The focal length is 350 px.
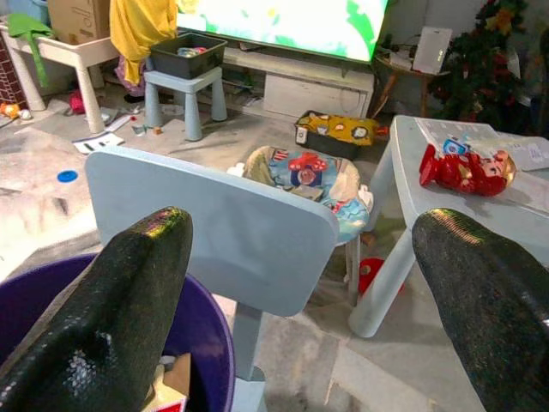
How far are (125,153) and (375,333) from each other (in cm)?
77.5

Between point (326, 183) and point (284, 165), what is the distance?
0.15 meters

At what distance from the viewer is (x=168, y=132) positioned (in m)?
1.54

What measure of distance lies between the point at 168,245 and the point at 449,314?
0.07 m

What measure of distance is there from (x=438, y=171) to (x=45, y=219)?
1.12 m

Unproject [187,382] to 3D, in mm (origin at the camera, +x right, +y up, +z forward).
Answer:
(-98, -202, 386)

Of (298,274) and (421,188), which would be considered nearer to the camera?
(298,274)

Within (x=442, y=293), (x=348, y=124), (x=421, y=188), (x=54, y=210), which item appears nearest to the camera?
(x=442, y=293)

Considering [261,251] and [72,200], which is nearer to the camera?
[261,251]

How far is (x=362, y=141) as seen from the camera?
4.679 feet

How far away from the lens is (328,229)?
1.263 ft

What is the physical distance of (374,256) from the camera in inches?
44.20

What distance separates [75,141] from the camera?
141.0 cm

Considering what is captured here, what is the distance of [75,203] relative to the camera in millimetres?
1144

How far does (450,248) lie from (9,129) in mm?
1785

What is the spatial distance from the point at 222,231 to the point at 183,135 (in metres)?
1.20

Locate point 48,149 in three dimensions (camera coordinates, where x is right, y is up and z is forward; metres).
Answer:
(-0.885, 0.199, 1.352)

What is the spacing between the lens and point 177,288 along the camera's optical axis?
0.304 ft

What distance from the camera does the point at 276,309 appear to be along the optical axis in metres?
0.46

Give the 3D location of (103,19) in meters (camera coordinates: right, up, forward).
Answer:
(-0.671, 0.707, 1.354)

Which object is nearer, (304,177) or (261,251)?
(261,251)

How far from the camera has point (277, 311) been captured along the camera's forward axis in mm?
456

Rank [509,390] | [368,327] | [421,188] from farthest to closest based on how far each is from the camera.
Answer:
[368,327], [421,188], [509,390]
